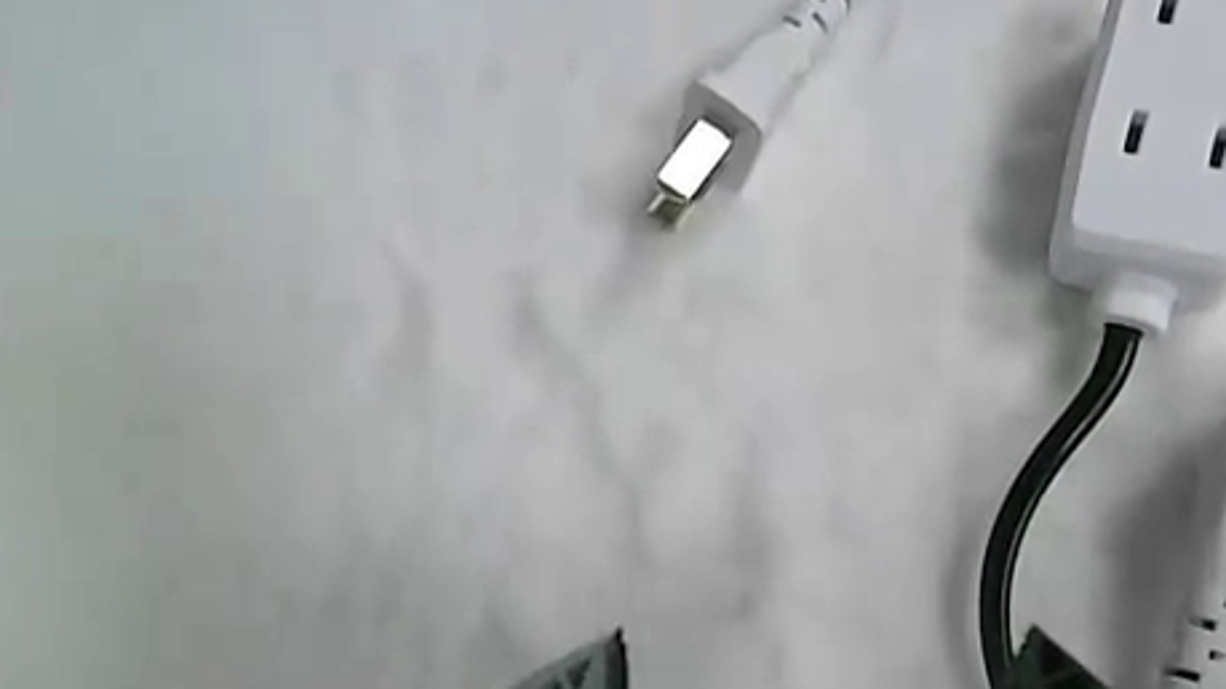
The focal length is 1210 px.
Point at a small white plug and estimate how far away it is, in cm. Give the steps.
Pixel: (735, 102)
Edges: (712, 72), (780, 114)
Size in the image = sqrt((780 - 712)**2 + (114 - 72)**2) = 80 px
True size ~ 1.1 cm
Depth = focal length * true size / size in the image = 1210 * 1.1 / 80 = 16.6 cm
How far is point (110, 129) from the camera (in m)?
0.196
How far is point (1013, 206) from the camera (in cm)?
17.2
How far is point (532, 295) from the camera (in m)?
0.180
